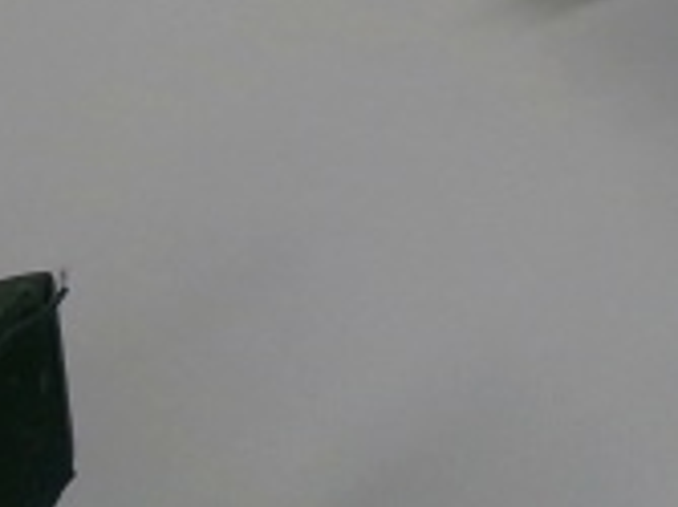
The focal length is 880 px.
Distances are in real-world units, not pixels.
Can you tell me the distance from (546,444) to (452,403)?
0.074 ft

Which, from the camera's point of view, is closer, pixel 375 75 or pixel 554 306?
pixel 554 306

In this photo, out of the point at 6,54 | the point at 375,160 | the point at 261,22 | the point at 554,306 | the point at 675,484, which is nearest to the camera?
the point at 675,484

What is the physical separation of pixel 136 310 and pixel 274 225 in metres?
0.04

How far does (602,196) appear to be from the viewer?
25.4cm

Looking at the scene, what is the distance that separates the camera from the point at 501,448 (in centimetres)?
19.3

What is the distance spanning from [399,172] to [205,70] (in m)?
0.08

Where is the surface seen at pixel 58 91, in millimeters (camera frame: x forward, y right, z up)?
(273, -86, 50)

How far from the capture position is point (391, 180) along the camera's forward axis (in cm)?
25.3

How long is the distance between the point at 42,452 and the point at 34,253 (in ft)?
0.48

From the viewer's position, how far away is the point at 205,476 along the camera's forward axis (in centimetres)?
18.4

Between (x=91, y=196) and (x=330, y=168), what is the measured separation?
6.7 centimetres

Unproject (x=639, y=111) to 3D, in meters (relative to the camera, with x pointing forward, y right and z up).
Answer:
(0.284, 0.098, 0.046)

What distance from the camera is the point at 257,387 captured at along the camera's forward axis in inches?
7.90

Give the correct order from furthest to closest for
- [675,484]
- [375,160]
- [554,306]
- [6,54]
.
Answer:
[6,54] > [375,160] > [554,306] > [675,484]

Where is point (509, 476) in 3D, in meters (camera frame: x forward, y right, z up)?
(0.188, 0.037, -0.048)

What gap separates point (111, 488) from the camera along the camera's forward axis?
181 mm

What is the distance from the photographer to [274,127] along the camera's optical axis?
0.27 meters

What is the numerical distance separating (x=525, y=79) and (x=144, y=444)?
0.18m

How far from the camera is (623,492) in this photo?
0.614ft

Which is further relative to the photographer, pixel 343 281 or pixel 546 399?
pixel 343 281

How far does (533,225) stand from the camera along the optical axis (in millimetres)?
244

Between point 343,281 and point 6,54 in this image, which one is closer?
point 343,281
